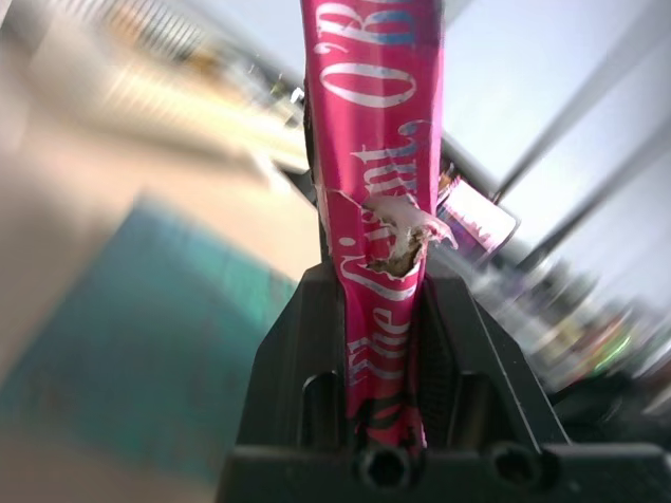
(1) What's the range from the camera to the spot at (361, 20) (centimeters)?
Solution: approximately 6.4 centimeters
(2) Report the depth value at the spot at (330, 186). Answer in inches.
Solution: approximately 2.7 inches
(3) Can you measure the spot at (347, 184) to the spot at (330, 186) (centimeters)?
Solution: approximately 0.3 centimeters
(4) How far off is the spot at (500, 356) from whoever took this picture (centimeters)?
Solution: approximately 6.4 centimeters
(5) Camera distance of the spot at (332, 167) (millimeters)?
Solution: approximately 68 millimeters
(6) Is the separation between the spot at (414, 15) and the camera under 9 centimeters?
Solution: yep
